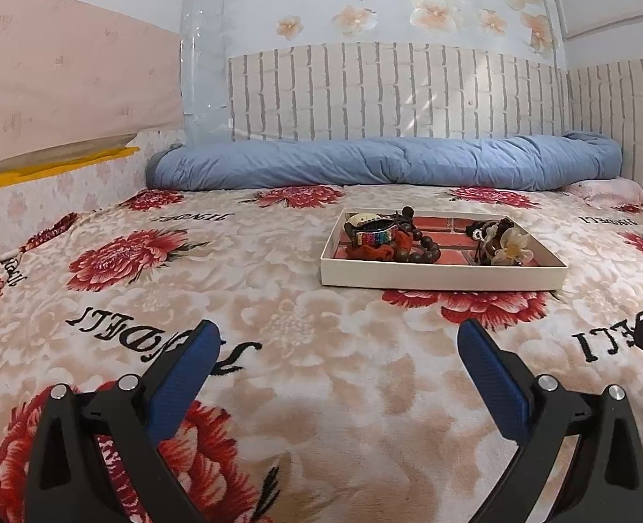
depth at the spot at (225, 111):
1263 mm.
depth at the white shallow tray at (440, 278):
315 mm.
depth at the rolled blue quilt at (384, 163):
885 mm.
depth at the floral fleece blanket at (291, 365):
234 mm.
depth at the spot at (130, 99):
833 mm.
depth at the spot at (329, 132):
1269 mm.
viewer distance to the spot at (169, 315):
296 mm.
